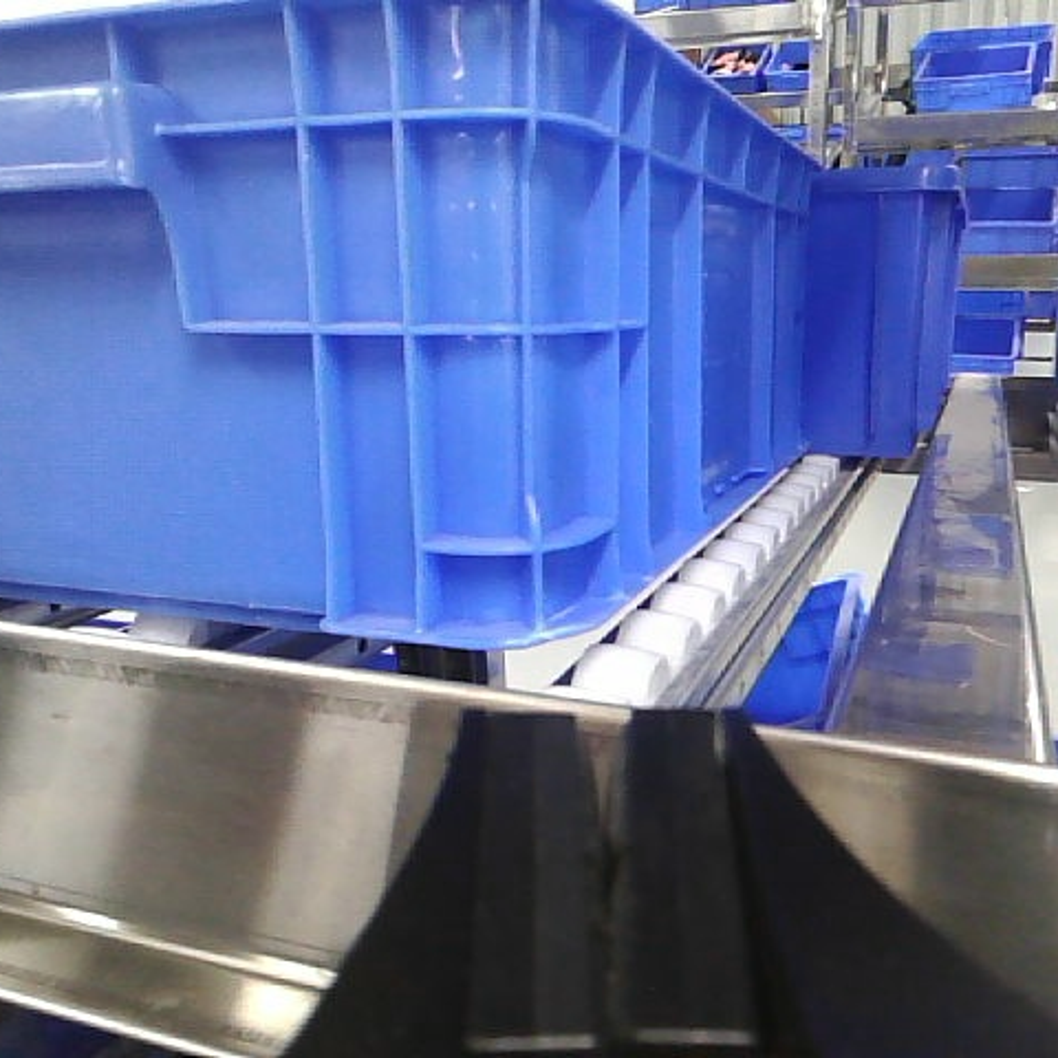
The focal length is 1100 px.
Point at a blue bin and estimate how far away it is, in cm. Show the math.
Pixel: (882, 243)
Edge pixels: (874, 454), (889, 168)
Size in the image = sqrt((889 - 874)^2 + (454 - 168)^2) = 286 px
True size ≈ 17.1 cm
Depth = focal length * true size / size in the image = 1100 * 17.1 / 286 = 65.8 cm
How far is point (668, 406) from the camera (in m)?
0.384
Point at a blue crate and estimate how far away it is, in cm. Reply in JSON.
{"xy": [309, 320], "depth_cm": 28.4}
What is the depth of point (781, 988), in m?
0.070
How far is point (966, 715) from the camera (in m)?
0.226
